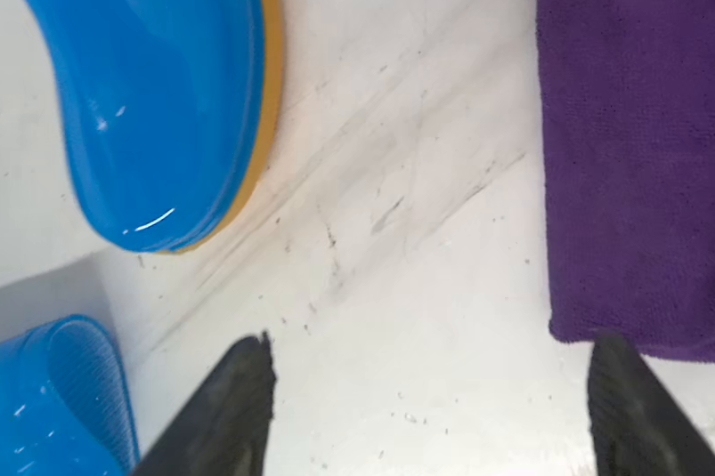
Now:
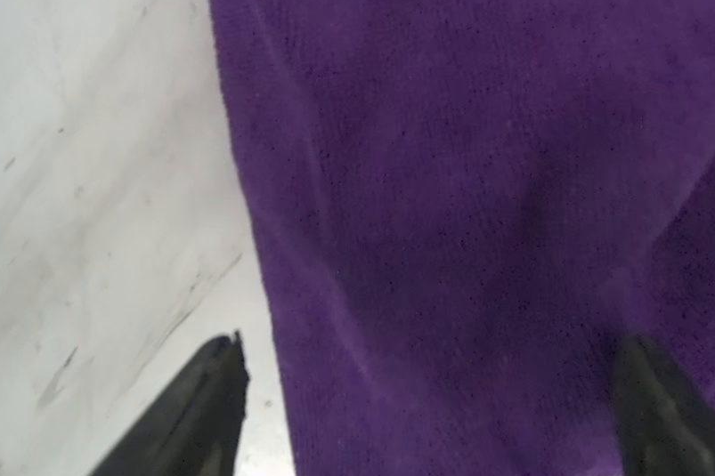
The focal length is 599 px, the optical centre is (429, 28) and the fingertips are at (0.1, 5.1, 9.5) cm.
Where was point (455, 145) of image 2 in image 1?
out of view
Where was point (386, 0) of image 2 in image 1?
out of view
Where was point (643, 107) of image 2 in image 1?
out of view
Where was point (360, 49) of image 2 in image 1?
[656, 8]
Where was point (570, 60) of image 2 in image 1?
out of view
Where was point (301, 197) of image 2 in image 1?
[598, 100]
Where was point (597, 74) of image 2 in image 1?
out of view
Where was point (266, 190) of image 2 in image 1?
[567, 98]
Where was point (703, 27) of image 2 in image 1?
out of view
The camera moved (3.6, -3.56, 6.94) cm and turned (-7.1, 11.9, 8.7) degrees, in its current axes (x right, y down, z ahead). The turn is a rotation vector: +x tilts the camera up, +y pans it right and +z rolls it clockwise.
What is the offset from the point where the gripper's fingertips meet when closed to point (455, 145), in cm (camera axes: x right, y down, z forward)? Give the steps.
Same point in image 1: out of view, so can't triangulate
Depth by eye ≈ 10.1 cm
Right of the camera ≈ 0.4 cm
Down from the camera ≈ 1.8 cm
From the fingertips = (right, down, depth) - fingertips = (0.4, 1.8, 10.1) - (0.1, 5.1, 9.5) = (0.3, -3.3, 0.6) cm
Between the fingers? no
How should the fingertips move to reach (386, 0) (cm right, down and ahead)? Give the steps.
Same point in image 1: out of view, so can't triangulate
Depth by eye ≈ 10.3 cm
Right of the camera = (x - centre x) · depth / focal length = (386 - 429) · 10.3 / 599 = -0.7 cm
Down from the camera = (y - centre y) · depth / focal length = (0 - 28) · 10.3 / 599 = -0.5 cm
From the fingertips = (right, down, depth) - fingertips = (-0.7, -0.5, 10.3) - (0.1, 5.1, 9.5) = (-0.8, -5.6, 0.8) cm
Between the fingers? no
